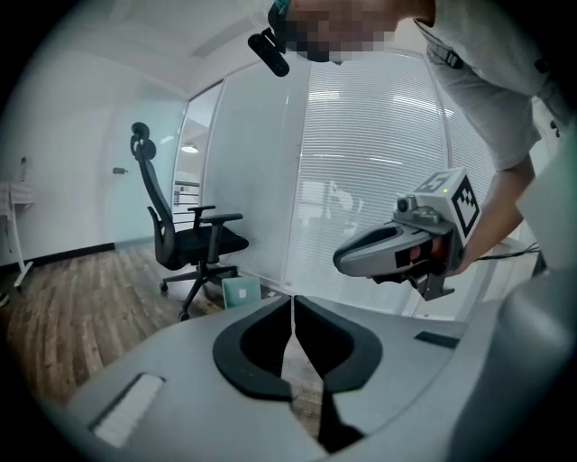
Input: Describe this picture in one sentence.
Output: A person leans over in a bright office with a wooden-look floor, holding a grey gripper device with black-and-white markers, while a black office chair stands by frosted glass panels.
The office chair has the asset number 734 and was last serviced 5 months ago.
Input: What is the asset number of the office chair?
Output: The office chair's asset number is 734.
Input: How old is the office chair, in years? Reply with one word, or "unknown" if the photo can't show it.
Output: Unknown
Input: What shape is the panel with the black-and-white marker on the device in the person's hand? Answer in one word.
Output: Square
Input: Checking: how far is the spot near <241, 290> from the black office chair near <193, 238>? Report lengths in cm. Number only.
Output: 47.2
